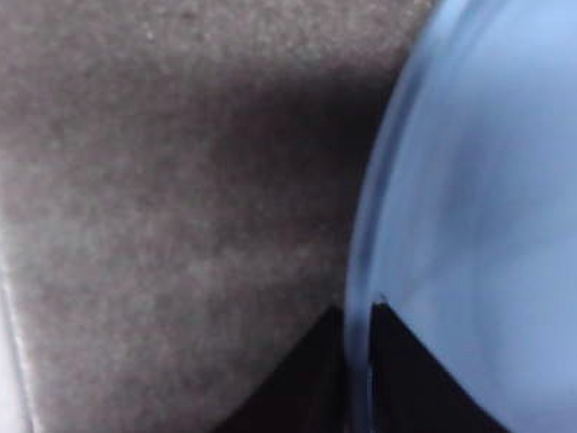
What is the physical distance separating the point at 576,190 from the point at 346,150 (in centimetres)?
4.5

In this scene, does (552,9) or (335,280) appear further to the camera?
(335,280)

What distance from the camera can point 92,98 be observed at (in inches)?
4.59

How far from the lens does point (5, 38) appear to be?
111 mm

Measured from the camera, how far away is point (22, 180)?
11.7 centimetres

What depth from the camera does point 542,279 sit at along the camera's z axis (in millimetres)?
126

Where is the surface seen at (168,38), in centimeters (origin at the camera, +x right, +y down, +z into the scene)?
(-2.1, -3.1, 11.7)

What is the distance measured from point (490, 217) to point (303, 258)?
3.7 cm

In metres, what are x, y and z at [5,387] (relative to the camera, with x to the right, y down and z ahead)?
(-0.049, 0.029, 0.123)

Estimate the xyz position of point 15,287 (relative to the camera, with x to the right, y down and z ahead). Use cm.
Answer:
(-4.6, 1.2, 11.9)

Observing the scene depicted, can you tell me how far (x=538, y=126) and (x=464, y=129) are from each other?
0.049ft

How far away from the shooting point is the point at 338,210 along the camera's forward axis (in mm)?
129

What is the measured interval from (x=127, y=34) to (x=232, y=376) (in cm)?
6.7

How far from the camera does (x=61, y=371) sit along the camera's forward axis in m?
0.125

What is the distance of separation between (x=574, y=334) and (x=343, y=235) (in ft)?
0.172

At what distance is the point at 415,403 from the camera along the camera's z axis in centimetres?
8.6

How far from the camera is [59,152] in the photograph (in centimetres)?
11.7

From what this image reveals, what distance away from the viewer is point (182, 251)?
4.90 inches

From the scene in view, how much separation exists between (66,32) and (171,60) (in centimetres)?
1.7
